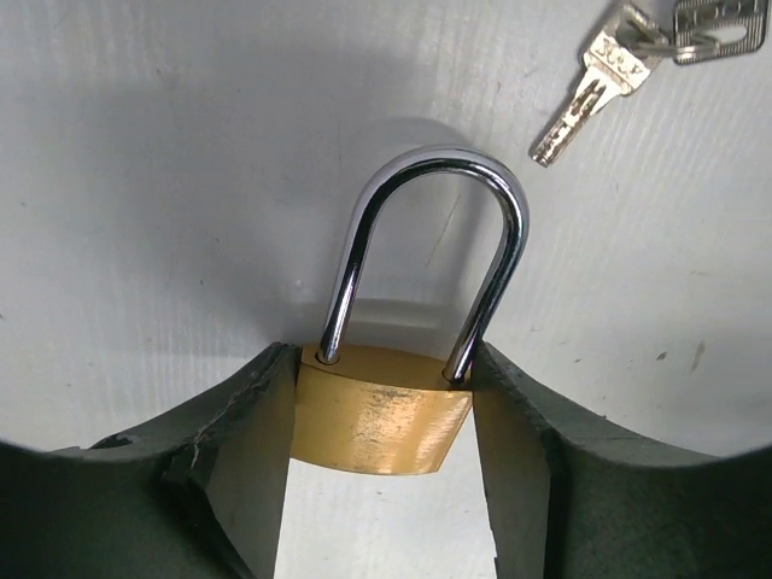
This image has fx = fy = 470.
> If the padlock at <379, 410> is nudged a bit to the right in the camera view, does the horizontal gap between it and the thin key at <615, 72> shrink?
Yes
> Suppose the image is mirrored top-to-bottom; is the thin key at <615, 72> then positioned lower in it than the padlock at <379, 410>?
Yes
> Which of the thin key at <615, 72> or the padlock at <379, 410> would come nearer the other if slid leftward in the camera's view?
The thin key
